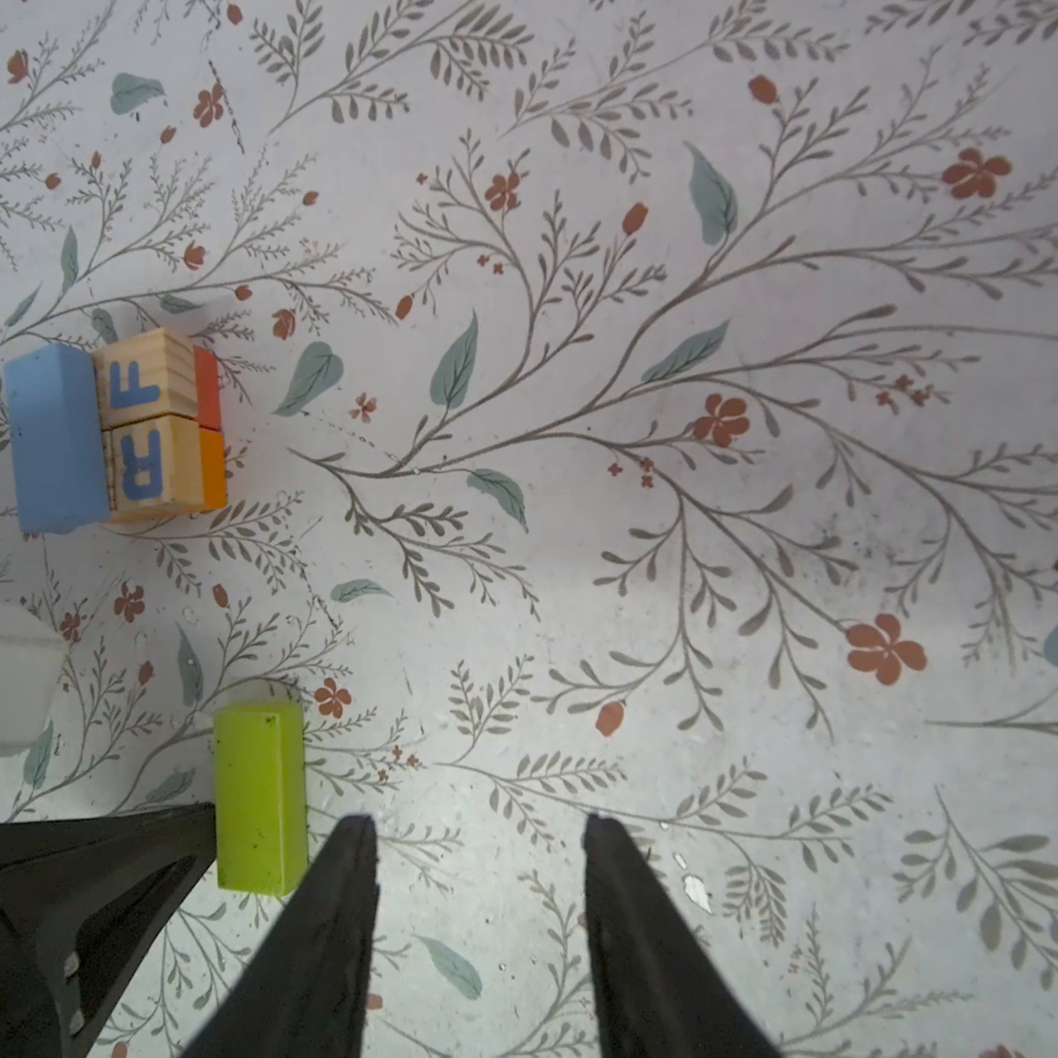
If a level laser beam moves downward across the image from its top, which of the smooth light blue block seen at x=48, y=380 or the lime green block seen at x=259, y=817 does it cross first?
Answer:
The smooth light blue block
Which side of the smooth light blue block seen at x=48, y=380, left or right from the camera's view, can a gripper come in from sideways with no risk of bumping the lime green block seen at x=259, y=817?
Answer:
Left
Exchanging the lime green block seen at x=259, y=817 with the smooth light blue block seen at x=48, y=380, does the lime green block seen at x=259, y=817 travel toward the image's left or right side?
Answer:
Left
